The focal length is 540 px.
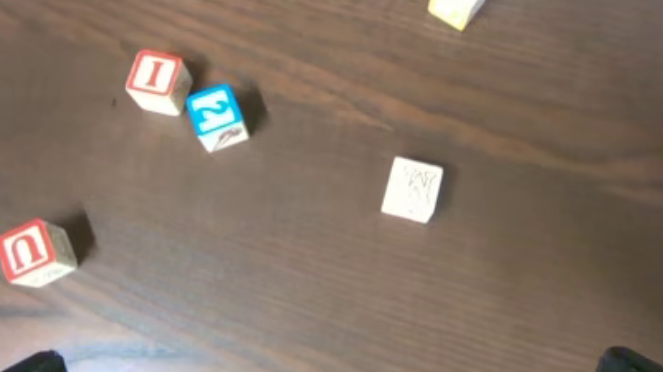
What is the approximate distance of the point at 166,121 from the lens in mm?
373

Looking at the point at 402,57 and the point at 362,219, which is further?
the point at 402,57

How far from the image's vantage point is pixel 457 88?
0.376 m

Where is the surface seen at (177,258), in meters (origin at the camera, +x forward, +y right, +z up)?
(0.346, -0.100, -0.047)

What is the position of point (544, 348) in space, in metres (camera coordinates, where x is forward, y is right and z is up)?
(0.326, 0.130, -0.099)

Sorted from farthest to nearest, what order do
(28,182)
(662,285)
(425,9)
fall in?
1. (425,9)
2. (28,182)
3. (662,285)

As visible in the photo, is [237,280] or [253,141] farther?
[253,141]

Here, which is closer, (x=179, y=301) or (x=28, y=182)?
(x=179, y=301)

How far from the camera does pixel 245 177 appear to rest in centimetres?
36.0

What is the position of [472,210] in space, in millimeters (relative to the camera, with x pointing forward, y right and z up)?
(351, 91, -16)

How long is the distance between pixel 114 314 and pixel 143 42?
19.5 centimetres

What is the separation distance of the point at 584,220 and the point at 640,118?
8.5 centimetres

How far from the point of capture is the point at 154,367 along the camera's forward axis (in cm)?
32.6

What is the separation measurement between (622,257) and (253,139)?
25.1cm

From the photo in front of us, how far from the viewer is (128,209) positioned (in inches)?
14.01

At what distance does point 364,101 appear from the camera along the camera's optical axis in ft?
1.228

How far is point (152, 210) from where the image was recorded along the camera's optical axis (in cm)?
35.5

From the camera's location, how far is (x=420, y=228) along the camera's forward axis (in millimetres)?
348

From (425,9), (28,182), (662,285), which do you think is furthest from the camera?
(425,9)

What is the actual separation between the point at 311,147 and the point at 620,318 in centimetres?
22.2

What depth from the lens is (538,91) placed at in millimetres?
374

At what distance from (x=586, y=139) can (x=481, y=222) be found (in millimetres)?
93

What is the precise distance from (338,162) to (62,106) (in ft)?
0.658
